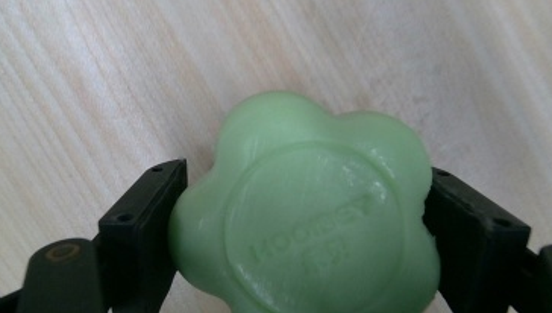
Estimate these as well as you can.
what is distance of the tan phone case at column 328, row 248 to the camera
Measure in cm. I can't see the tan phone case here.
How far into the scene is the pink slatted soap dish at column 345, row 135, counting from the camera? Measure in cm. There isn't a pink slatted soap dish in this view.
Please tell me the depth of pixel column 15, row 195 as seen from the camera. Measure in cm. Pixel column 15, row 195 sits about 11.0 cm away.
